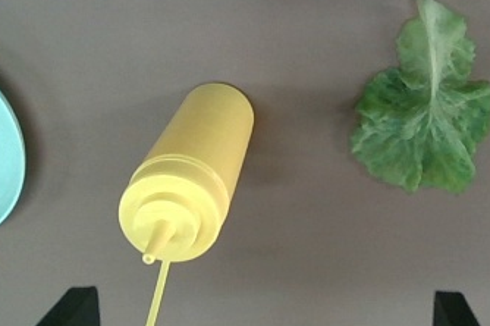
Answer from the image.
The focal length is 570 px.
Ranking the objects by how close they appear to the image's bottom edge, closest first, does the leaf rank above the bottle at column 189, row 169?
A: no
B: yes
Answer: A
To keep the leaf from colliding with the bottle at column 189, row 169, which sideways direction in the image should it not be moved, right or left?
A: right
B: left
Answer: B
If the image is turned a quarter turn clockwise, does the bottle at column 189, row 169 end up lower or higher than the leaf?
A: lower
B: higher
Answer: B
